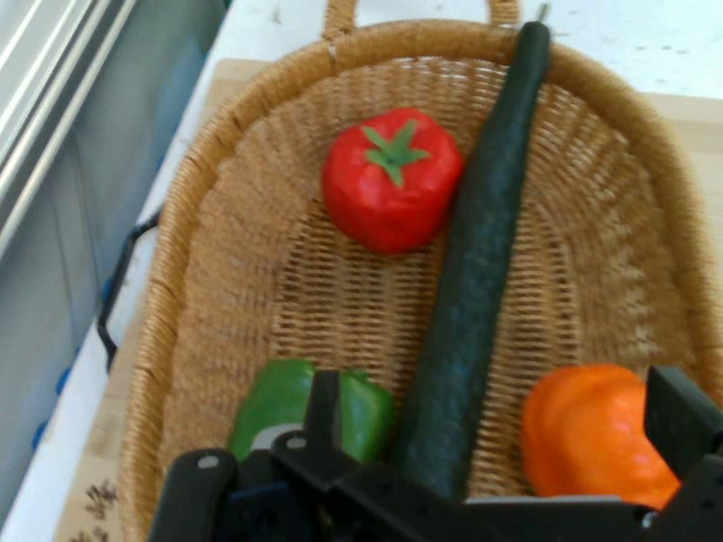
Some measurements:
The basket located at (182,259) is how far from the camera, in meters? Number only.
0.349

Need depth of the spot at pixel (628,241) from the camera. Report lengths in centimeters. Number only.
37.0

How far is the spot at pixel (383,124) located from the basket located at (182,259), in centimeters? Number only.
12.6

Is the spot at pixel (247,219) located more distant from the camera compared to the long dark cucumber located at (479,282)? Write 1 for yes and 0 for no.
1

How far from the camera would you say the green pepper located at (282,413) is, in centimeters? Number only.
29.7

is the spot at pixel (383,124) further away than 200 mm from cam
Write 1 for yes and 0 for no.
1

